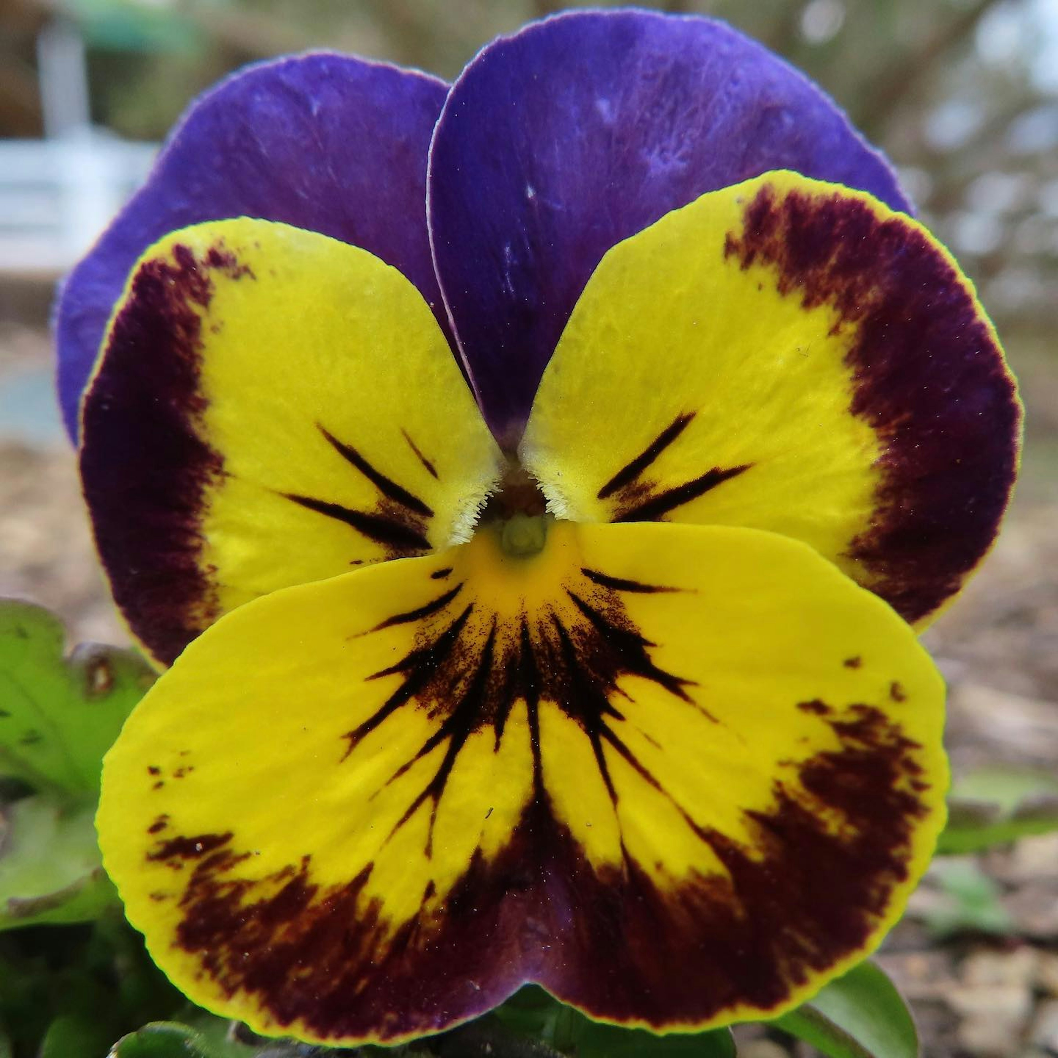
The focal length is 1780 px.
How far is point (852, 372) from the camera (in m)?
0.093
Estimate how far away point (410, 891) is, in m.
0.095
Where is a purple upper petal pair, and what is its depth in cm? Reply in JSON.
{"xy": [487, 182], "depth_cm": 10.1}
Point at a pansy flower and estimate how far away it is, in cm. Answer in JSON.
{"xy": [531, 529], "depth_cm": 10.2}
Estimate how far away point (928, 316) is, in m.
0.093
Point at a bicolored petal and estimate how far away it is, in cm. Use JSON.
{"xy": [530, 788], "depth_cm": 9.7}
